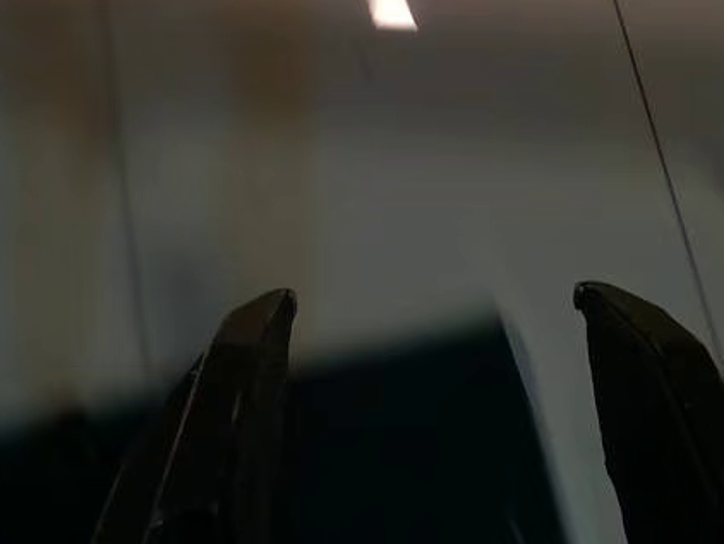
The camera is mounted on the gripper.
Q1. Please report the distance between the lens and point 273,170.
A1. The camera is 0.80 m from point 273,170.

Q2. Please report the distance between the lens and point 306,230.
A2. The camera is 0.78 m from point 306,230.

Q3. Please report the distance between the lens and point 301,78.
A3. The camera is 0.82 m from point 301,78.

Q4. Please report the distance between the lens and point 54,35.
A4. The camera is 0.83 m from point 54,35.

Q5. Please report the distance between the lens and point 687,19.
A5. The camera is 0.84 m from point 687,19.

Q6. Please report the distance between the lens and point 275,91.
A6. The camera is 0.82 m from point 275,91.

